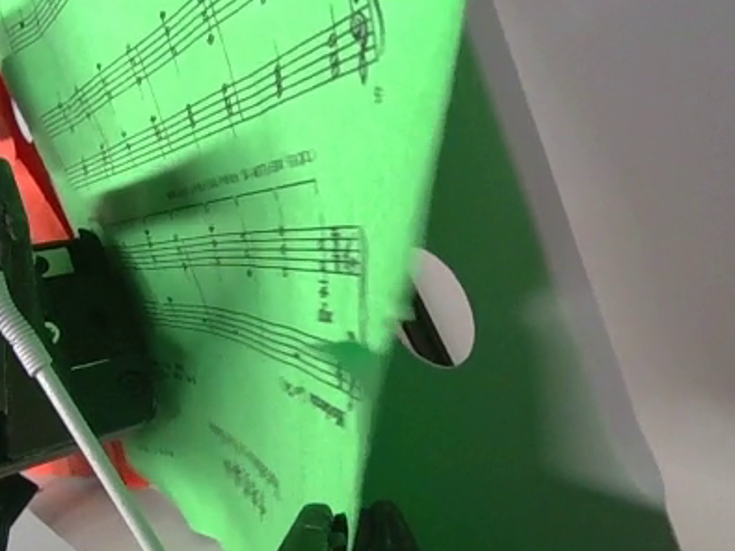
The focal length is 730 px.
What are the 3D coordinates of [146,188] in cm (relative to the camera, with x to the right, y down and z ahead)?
(-5.3, -2.1, 17.2)

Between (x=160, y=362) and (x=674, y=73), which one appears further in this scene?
(x=674, y=73)

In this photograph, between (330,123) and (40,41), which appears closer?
(330,123)

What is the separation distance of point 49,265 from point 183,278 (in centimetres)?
4.9

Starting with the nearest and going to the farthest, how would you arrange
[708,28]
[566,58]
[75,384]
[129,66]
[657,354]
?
[129,66], [75,384], [708,28], [566,58], [657,354]

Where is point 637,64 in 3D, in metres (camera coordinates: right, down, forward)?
(0.172, -0.135, 0.470)

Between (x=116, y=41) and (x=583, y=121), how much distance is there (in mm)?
432

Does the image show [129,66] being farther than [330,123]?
Yes

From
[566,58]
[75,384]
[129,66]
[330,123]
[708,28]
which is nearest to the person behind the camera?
[330,123]

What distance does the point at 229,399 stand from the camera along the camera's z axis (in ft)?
0.526

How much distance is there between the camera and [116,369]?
0.190 m

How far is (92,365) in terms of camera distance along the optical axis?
0.187m

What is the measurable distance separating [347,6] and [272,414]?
0.259 feet

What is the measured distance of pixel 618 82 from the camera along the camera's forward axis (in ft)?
1.605

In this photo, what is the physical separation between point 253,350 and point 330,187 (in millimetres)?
44

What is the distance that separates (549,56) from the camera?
1.726ft

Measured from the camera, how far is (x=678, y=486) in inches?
25.86

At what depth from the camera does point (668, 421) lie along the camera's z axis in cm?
62.1

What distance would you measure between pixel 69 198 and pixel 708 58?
14.78 inches

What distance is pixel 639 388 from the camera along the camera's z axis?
2.069 ft

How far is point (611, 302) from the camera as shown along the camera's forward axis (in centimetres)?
60.3

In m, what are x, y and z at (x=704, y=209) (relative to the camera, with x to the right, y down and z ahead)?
(0.220, -0.043, 0.483)

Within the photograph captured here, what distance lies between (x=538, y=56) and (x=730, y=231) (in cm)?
18.1
